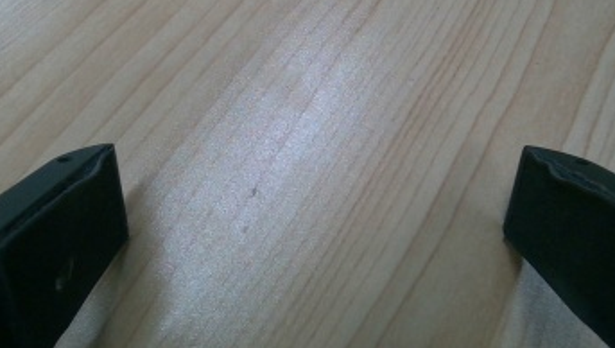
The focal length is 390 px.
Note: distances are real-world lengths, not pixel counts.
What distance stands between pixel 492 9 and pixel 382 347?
10.8 centimetres

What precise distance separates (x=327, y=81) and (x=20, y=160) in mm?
87

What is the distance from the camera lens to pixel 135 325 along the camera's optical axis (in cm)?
8.7

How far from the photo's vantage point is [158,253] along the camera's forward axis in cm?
9.3

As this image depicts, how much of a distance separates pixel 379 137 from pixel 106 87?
0.08 metres

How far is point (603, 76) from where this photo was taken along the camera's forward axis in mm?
119

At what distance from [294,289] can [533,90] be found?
0.09 meters

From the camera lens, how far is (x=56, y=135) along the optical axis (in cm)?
10.3

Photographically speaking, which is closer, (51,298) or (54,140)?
(51,298)

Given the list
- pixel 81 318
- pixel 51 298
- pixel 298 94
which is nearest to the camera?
pixel 51 298

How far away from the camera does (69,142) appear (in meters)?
0.10

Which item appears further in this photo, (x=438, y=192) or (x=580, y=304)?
(x=438, y=192)

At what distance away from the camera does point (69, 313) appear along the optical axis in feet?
0.22

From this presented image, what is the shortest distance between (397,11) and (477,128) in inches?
1.81

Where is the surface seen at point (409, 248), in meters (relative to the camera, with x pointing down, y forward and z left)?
(0.018, 0.097, -0.025)

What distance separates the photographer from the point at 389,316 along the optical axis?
0.09 m

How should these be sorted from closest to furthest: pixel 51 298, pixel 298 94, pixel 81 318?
pixel 51 298 → pixel 81 318 → pixel 298 94

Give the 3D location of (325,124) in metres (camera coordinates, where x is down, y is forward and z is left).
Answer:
(-0.014, 0.108, -0.005)

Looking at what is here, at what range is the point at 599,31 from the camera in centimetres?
12.5

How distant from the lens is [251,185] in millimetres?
101

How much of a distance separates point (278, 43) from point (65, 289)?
0.282 ft

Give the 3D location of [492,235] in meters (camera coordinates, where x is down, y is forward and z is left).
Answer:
(0.015, 0.099, -0.046)

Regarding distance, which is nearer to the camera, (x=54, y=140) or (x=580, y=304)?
(x=580, y=304)
